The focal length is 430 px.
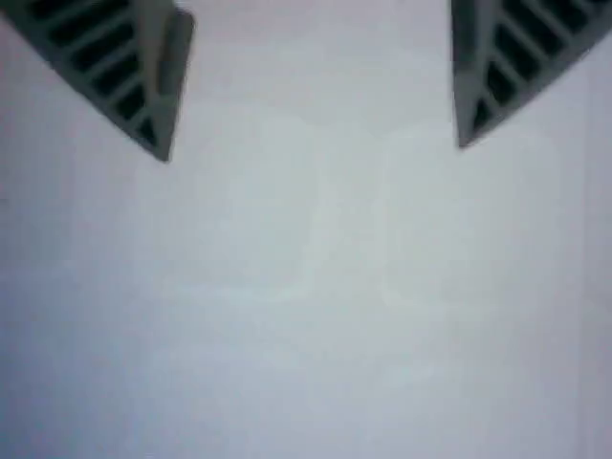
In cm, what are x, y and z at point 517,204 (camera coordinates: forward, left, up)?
(26.8, -13.1, 1.6)

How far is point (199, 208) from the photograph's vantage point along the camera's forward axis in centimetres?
27.4

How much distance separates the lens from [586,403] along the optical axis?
25.5cm

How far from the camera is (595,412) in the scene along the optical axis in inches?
10.03

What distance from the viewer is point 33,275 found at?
0.895 feet

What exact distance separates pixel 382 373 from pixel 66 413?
0.193 metres

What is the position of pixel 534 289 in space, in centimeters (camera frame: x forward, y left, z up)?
(26.3, -13.9, -3.6)

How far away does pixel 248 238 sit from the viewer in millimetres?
271

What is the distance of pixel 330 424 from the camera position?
25.8cm

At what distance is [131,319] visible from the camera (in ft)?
0.880

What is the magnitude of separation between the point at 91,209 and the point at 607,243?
322 millimetres

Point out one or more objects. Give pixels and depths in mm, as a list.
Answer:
- white sheet (306,316): 265 mm

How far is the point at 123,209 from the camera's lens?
10.84 inches

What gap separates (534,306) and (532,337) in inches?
0.72

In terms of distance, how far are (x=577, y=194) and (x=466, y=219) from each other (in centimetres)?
7.0
